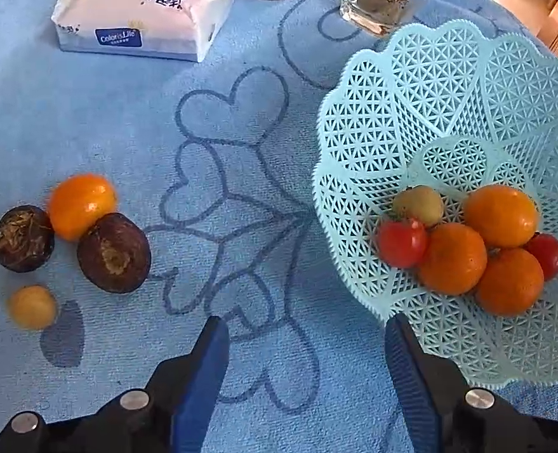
camera to the surface at (283,209) distance pls
The distance between the lens and the surface at (283,209) is 0.219 m.
What distance is the surface at (336,18) from the camera at?
The surface at (336,18) appears at a camera distance of 0.283 m.
Which lies at the greater depth: the surface at (158,20) or the surface at (377,42)?
Of the surface at (158,20) and the surface at (377,42), the one with the larger depth is the surface at (377,42).
camera to the surface at (352,111) distance pls
The depth of the surface at (352,111) is 0.207 m.
